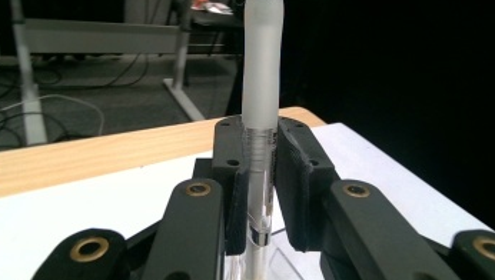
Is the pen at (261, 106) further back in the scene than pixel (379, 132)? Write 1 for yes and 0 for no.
0
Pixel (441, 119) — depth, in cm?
62.8
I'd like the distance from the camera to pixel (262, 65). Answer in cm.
9.8
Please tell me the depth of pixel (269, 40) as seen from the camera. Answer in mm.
97
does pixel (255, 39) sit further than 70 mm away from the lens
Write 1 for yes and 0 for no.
1
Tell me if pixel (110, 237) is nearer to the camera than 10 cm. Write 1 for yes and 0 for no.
1
